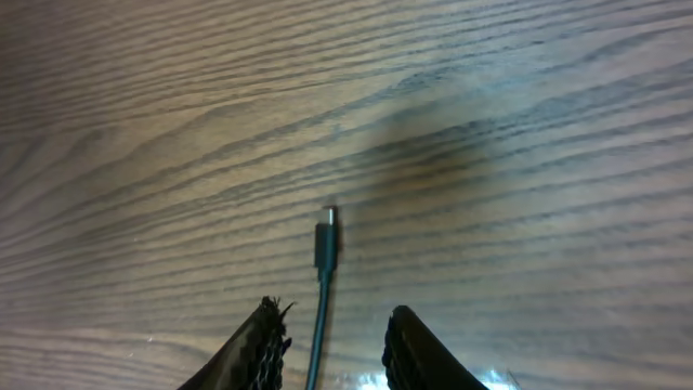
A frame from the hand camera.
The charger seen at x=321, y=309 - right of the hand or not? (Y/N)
N
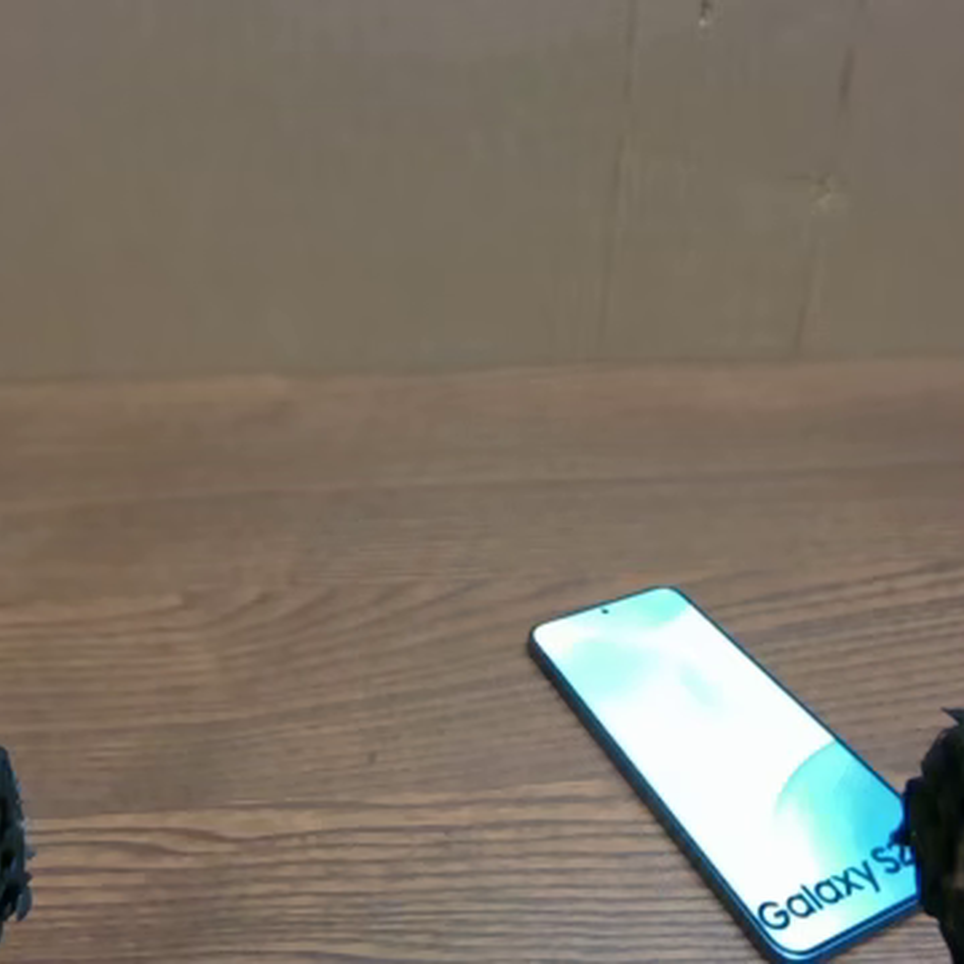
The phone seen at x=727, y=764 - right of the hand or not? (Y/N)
Y
